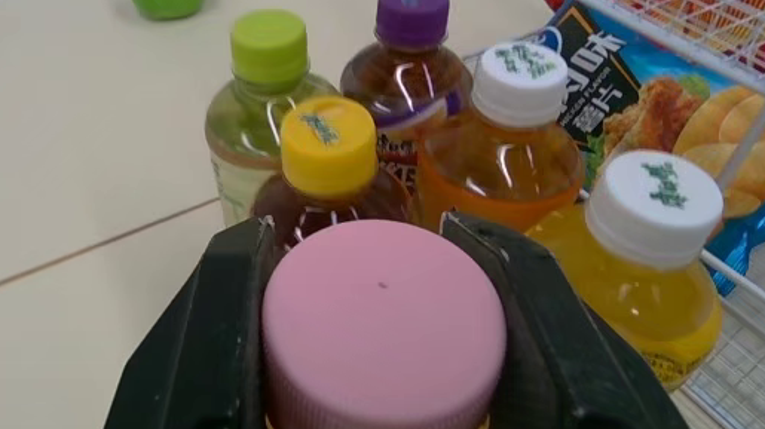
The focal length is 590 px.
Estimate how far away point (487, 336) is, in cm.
7.1
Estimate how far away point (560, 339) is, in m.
0.064
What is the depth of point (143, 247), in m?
0.348
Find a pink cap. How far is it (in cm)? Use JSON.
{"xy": [383, 319], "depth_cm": 7.2}
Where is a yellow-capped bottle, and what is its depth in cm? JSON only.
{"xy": [627, 248], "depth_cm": 15.5}
